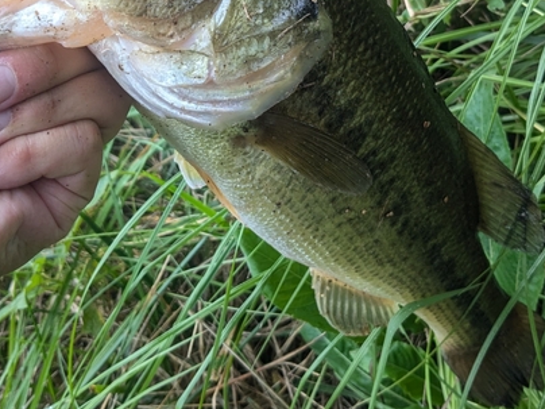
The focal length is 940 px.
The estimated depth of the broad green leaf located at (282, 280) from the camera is 0.453 m.
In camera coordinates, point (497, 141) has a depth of 0.463 m.
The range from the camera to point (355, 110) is 0.376 m.
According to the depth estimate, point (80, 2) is 0.333 m from the camera.
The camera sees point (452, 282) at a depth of 0.425 m.
